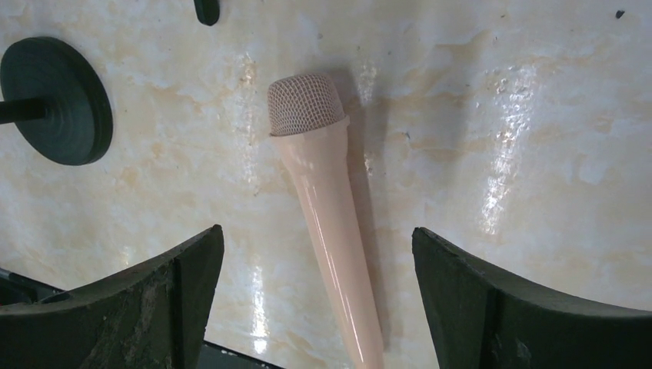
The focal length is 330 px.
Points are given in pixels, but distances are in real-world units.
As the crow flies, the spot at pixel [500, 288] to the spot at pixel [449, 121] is 14.2 cm.
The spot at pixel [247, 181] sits 26.4 cm from the camera.
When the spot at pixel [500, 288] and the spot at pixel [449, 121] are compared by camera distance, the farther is the spot at pixel [449, 121].
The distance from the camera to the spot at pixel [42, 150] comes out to 30.5 cm.
